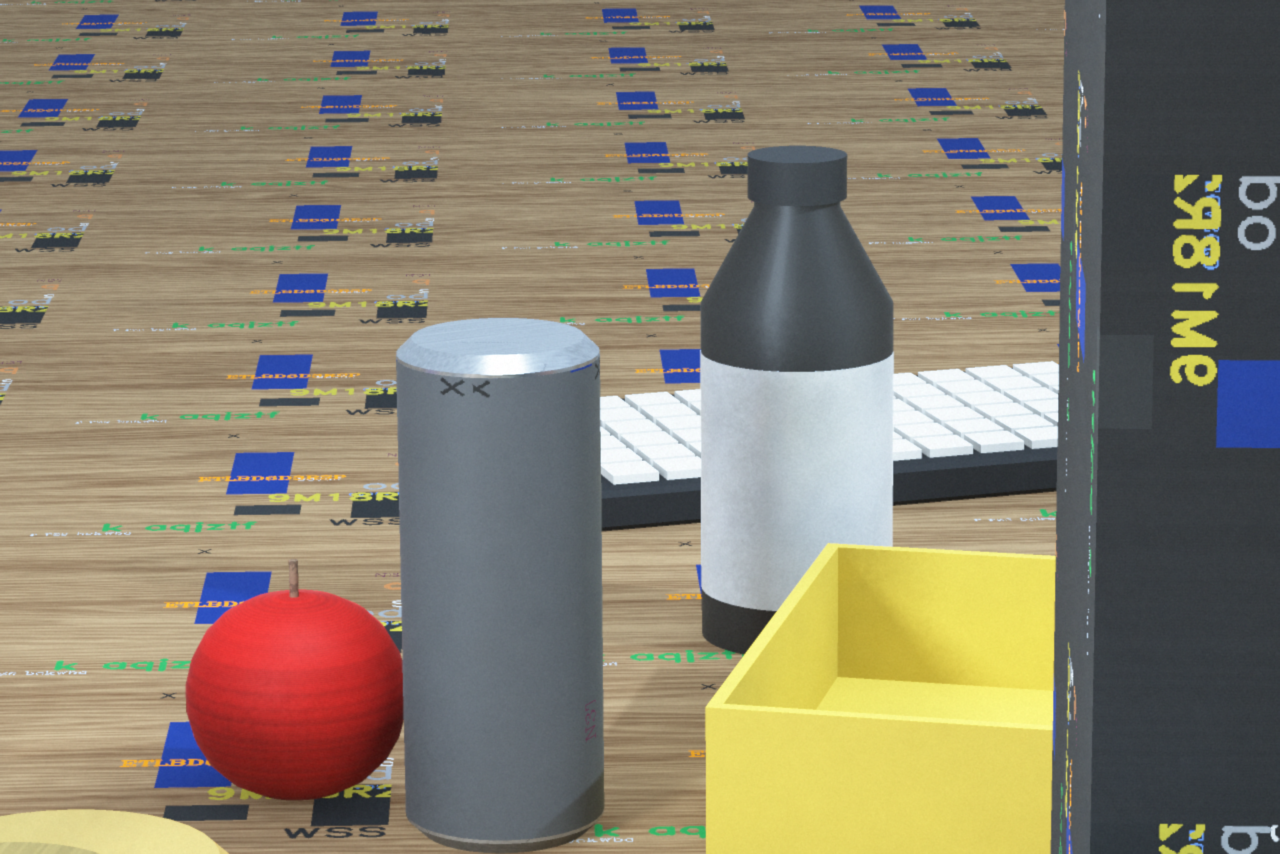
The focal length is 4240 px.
### Depth of the can @ (501, 583) from the viewer? I need it in feet.
3.6 feet.

### What is the distance between the camera and the bottle @ (791, 394)? I need it in feet.
4.1 feet.

### Is the spot at (9, 524) farther from the camera than the spot at (414, 810), or is it the other way around?
The spot at (9, 524).

### Give the depth of the spot at (703, 376) relative to the camera. I need it in feet.
4.2 feet.

### Estimate how far the bottle @ (791, 394) lies from the can @ (501, 583) in the physical scene. I need it in feet.
0.6 feet.

